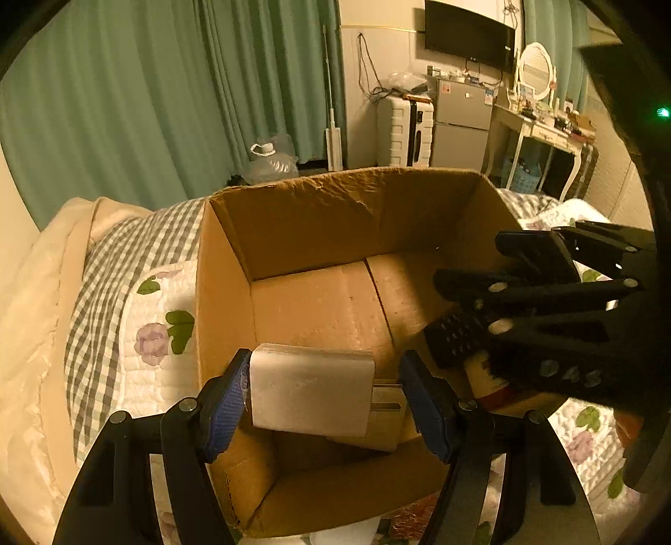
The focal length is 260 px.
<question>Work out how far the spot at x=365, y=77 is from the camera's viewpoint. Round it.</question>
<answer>51 inches</answer>
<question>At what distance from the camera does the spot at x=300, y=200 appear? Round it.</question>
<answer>7 inches</answer>
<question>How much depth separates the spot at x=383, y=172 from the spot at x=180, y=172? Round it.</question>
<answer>37 inches</answer>
